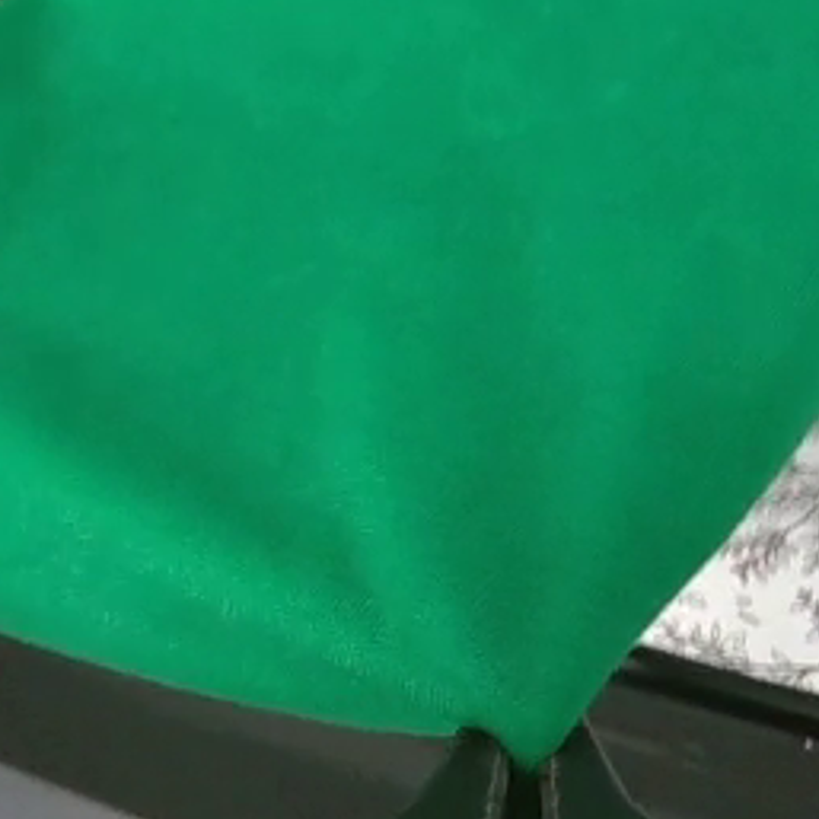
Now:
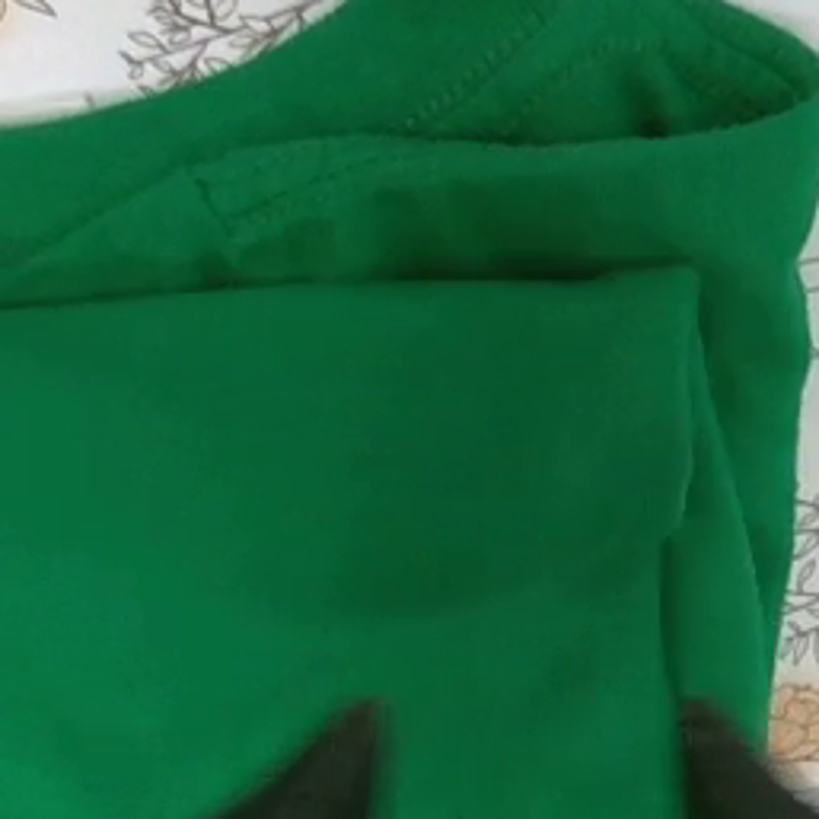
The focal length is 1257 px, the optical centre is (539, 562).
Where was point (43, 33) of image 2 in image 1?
out of view
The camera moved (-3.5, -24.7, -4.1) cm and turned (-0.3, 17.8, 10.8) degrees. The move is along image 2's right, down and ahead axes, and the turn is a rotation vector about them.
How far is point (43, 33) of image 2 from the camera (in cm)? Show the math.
In image 1: out of view, so can't triangulate
Depth by eye ≈ 18.0 cm
